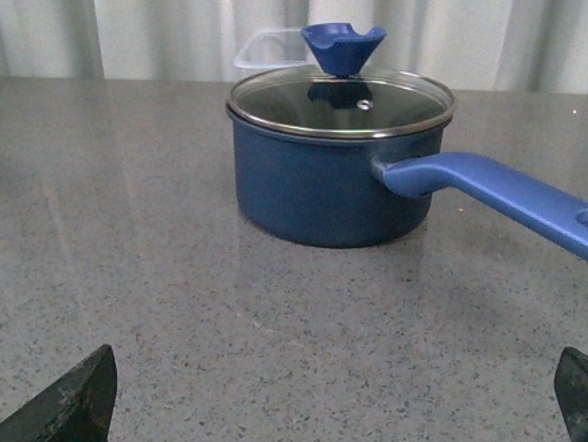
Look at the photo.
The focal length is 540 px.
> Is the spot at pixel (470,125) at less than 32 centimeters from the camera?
No.
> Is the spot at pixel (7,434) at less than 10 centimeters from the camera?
Yes.
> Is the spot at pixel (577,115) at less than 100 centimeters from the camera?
Yes.
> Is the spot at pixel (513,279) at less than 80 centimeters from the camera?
Yes.
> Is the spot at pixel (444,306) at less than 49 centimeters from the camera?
Yes.
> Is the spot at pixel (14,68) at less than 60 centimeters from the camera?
No.
